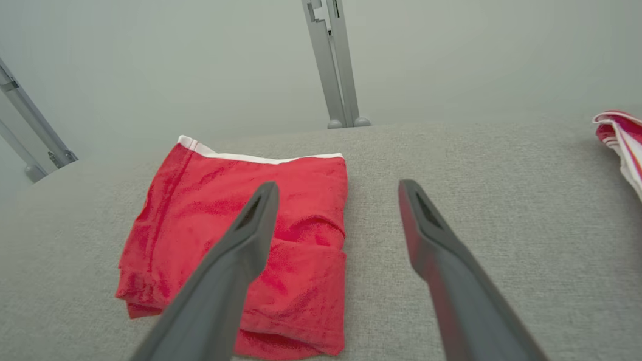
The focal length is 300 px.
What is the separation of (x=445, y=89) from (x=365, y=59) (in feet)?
0.615

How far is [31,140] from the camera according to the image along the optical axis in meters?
1.016

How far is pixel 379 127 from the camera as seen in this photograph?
40.6cm

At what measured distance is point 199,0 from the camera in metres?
0.633

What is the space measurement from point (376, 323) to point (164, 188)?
7.61 inches

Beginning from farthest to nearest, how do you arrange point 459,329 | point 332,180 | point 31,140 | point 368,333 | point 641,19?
1. point 31,140
2. point 641,19
3. point 332,180
4. point 368,333
5. point 459,329

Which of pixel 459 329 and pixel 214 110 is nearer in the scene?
pixel 459 329

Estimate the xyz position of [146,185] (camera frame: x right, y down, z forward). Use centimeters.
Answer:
(-23.2, 0.7, 40.1)

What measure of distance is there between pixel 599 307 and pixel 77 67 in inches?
45.62

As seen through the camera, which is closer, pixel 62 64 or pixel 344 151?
pixel 344 151

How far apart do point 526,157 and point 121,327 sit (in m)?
0.382

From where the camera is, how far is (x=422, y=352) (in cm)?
17.7

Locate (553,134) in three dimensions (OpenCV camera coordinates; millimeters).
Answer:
(250, -50, 311)

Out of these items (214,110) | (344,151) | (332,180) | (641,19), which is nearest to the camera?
(332,180)

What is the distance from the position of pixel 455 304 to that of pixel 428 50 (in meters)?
0.637

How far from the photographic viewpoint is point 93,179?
1.521 ft

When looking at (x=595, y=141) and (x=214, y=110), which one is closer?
(x=595, y=141)

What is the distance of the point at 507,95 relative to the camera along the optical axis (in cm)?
61.4

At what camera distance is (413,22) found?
57.0 centimetres

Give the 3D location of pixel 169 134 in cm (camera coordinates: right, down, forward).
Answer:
(-45.7, -14.0, 90.5)

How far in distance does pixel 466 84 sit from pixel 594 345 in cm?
57.1

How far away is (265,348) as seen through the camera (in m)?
0.188

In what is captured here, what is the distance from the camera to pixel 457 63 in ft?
1.967
